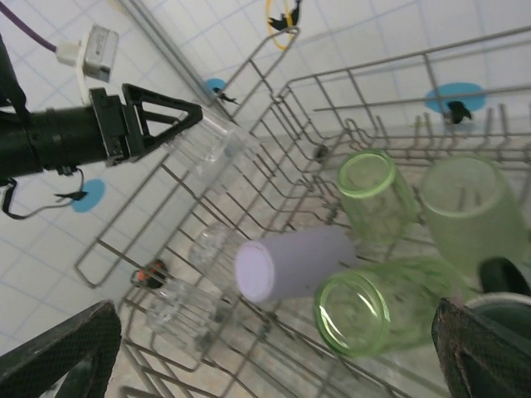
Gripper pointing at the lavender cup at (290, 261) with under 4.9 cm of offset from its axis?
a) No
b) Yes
a

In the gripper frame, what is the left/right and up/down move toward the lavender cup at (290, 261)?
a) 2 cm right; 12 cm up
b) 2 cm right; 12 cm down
b

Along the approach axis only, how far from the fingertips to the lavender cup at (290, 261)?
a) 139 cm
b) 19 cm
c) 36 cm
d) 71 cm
b

